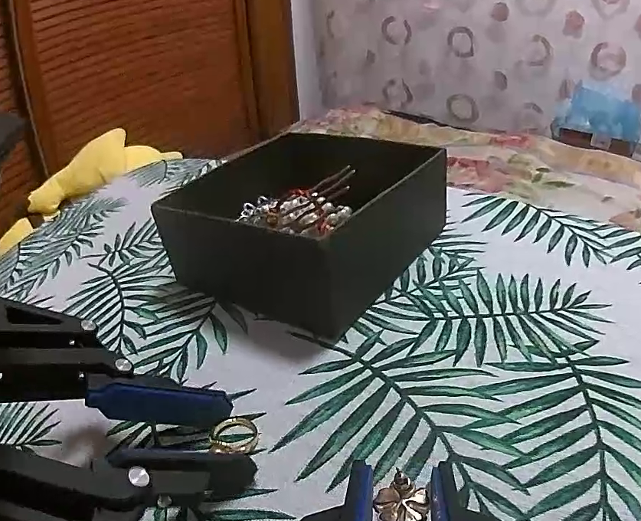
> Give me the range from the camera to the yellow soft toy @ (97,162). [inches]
Maybe 29.7 inches.
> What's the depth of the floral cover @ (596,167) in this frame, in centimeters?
It's roughly 111.9 centimeters from the lens.
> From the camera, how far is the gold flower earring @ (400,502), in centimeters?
Close to 14.7 centimeters.
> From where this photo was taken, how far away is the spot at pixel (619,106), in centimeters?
Its depth is about 159.8 centimeters.
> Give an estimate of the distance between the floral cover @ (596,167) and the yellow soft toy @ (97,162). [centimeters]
It's about 118.1 centimeters.
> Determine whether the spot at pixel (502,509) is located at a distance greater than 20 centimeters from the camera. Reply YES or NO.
NO
